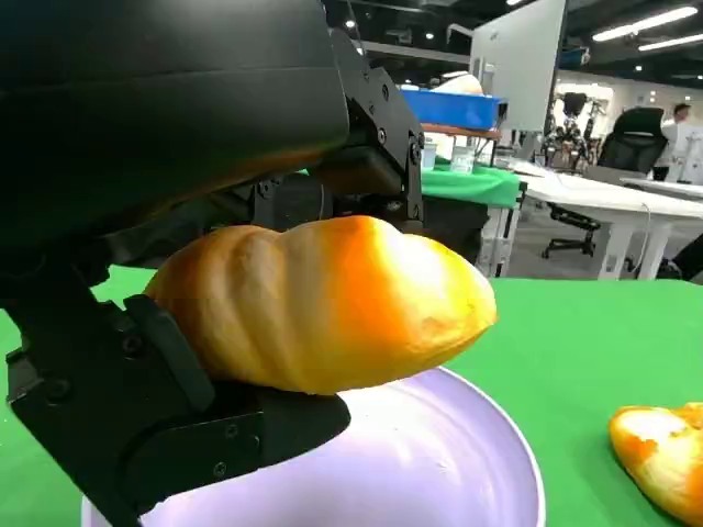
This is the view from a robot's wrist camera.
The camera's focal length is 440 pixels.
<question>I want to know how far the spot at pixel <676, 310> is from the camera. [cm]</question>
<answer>47.6</answer>
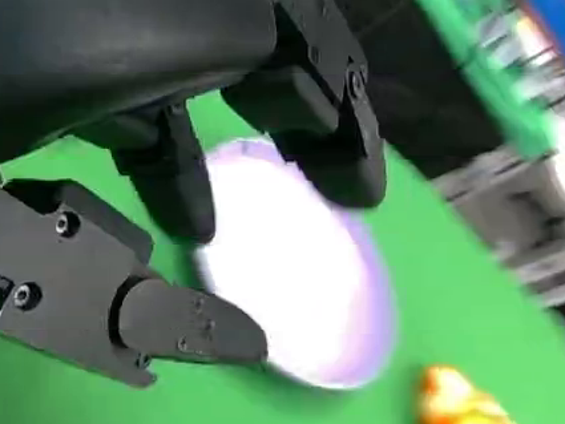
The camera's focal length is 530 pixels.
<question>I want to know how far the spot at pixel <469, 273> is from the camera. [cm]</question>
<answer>63.6</answer>
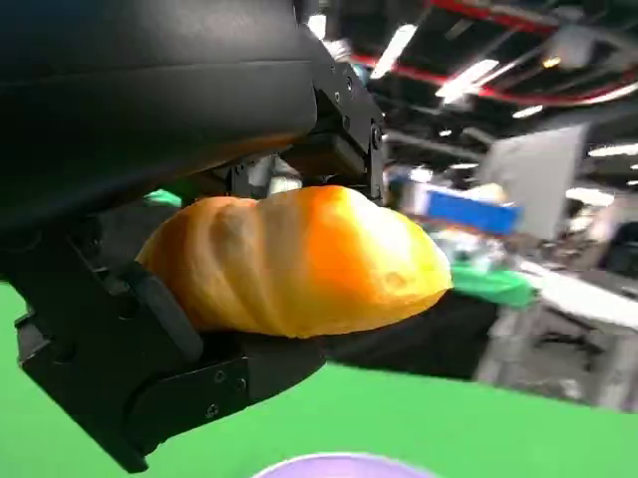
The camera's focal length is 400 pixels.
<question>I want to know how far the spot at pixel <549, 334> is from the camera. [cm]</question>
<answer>337.8</answer>
